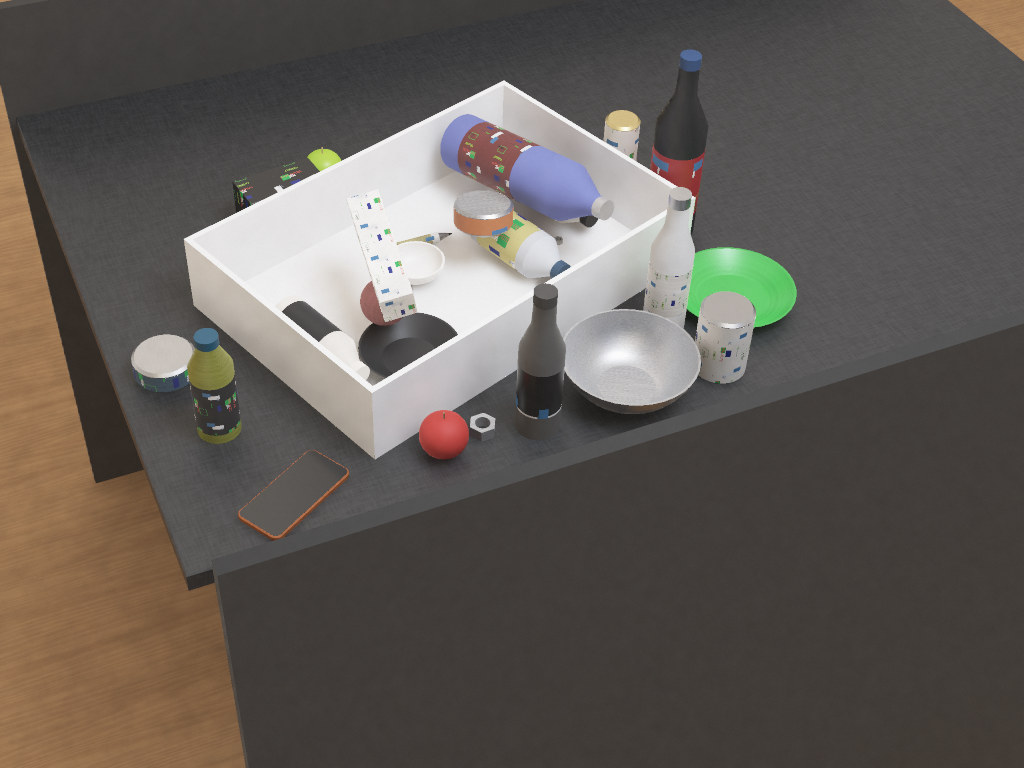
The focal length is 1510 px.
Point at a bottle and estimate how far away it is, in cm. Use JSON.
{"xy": [682, 131], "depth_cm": 214.5}
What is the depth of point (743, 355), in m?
2.031
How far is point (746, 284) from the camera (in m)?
2.206
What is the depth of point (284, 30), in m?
2.558
